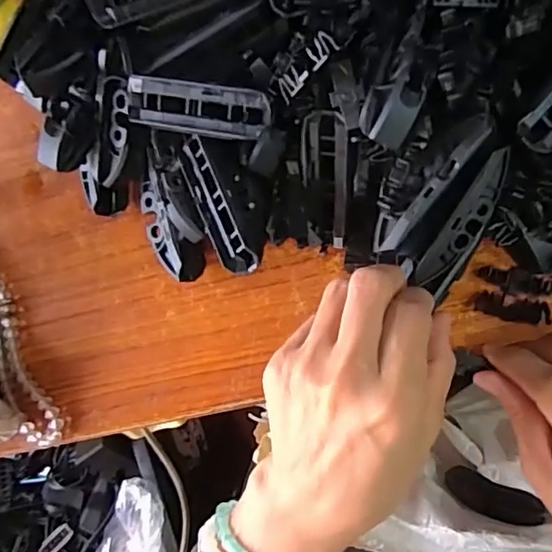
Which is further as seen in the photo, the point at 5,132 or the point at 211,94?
the point at 5,132

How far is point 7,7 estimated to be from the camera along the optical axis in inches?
12.78

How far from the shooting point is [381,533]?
353 millimetres

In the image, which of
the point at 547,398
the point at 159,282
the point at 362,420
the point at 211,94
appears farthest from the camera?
the point at 159,282

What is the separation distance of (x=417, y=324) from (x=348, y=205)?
0.07 meters

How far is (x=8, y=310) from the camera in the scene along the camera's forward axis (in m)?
0.34

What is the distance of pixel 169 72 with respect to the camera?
275 mm

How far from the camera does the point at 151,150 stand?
0.29m

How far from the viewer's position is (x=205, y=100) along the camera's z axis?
259mm

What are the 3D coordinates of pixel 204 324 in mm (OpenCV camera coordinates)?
(-38, 28, 308)

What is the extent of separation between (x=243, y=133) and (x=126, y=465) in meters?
0.50

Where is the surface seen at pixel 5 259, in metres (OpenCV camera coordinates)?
(-0.157, -0.008, 0.342)

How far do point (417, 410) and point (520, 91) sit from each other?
0.14 metres

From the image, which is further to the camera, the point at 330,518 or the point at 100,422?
the point at 100,422

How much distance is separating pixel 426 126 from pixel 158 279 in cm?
16.6

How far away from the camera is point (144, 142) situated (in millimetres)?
289

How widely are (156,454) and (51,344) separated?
1.074 ft

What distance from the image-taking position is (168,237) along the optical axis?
293mm

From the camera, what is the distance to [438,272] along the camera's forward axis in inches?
9.73

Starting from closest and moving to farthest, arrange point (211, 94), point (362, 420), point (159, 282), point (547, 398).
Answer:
point (362, 420) → point (547, 398) → point (211, 94) → point (159, 282)

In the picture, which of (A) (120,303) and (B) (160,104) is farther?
(A) (120,303)

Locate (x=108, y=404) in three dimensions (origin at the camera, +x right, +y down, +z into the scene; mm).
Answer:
(-95, 75, 322)

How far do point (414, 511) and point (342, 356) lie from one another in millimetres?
208
